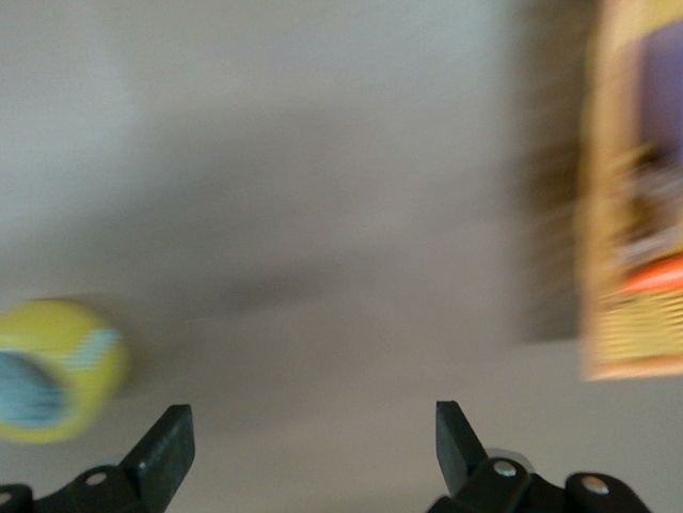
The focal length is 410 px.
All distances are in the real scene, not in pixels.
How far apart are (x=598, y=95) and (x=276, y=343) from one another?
28.9cm

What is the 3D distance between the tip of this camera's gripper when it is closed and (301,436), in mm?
260

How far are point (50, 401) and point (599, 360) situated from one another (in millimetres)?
415

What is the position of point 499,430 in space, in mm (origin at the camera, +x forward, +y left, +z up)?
(392, -149, -164)

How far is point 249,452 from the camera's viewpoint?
40.5 cm

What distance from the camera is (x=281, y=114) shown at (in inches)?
11.27

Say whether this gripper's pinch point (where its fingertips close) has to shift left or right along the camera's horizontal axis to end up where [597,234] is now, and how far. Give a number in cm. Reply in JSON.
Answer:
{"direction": "right", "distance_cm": 16.9}

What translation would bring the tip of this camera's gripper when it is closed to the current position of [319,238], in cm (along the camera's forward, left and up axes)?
(15.7, 0.8, 7.5)

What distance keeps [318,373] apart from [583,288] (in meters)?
0.233

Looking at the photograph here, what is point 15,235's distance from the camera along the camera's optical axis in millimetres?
320

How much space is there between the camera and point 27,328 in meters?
0.310

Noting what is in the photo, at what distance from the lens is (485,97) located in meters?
0.279

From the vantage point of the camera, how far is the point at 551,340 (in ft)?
1.156

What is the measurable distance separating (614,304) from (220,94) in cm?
32.7

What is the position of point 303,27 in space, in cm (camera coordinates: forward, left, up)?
(26.6, 2.6, 14.9)

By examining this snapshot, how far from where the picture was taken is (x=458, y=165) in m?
0.297

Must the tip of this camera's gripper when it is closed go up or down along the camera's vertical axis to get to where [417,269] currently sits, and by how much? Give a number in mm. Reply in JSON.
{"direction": "up", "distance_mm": 50}

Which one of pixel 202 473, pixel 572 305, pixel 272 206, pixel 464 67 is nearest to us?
pixel 464 67

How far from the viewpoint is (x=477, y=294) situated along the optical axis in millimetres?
337

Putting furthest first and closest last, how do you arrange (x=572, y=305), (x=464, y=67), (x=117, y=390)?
(x=117, y=390)
(x=572, y=305)
(x=464, y=67)

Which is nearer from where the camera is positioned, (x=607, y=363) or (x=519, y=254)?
(x=607, y=363)

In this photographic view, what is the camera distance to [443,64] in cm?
27.2

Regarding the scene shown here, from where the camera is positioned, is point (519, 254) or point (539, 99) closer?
point (539, 99)

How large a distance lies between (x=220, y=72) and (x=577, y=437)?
446 millimetres

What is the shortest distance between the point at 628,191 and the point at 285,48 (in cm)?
24.9

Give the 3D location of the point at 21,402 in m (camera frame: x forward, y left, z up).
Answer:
(0.326, 0.256, -0.115)

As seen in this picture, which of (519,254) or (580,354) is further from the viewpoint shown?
(580,354)
